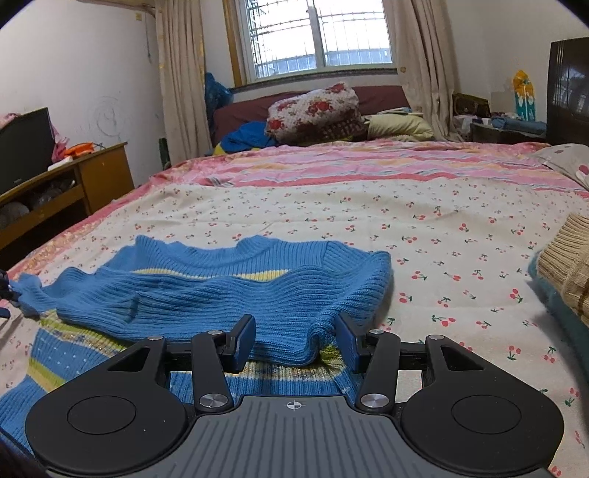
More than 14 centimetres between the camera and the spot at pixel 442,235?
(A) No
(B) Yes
(B) Yes

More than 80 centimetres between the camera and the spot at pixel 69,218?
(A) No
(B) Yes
(B) Yes

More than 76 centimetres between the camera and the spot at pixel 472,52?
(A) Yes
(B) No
(A) Yes

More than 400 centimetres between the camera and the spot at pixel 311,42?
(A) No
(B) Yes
(A) No

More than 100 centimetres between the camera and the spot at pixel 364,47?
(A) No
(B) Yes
(B) Yes

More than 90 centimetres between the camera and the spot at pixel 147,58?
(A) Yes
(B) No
(A) Yes

